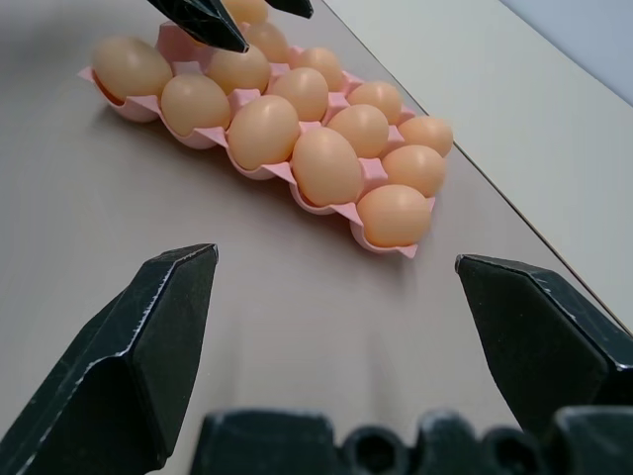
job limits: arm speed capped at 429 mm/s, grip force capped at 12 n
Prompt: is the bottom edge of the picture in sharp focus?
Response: no, the dark gripper parts along the bottom edge look blurry.

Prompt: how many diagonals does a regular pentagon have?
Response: five diagonals

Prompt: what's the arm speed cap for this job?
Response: the arm speed is capped at 429 mm/s.

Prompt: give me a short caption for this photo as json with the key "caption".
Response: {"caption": "brown eggs in a pink tray on a plain surface, seen past a dark gripper"}

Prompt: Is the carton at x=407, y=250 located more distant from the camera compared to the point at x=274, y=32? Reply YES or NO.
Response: NO

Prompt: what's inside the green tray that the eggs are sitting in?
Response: the tray holding the eggs is actually pink, not green.

